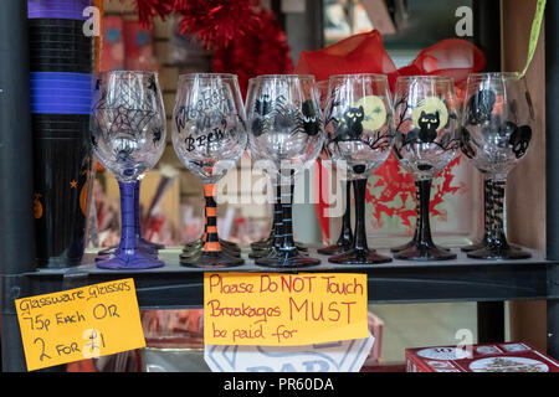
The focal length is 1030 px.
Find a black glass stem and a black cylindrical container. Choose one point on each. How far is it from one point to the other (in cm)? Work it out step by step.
Black glass stem: at (285, 236), depth ≈ 108.9 cm
Black cylindrical container: at (61, 187), depth ≈ 107.8 cm
Difference in the image plane ≈ 24.0 cm
Depth difference = 108.9 - 107.8 = 1.1 cm
Distance = √(difference in the image plane² + depth difference²) = √(24.0² + 1.1²) = 24.0 cm
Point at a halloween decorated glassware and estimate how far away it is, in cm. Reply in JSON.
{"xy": [128, 150], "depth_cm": 106.5}
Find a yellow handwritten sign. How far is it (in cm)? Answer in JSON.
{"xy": [283, 308], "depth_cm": 107.8}
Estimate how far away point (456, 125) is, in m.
1.100
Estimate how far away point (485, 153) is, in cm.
111.2
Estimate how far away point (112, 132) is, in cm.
105.9
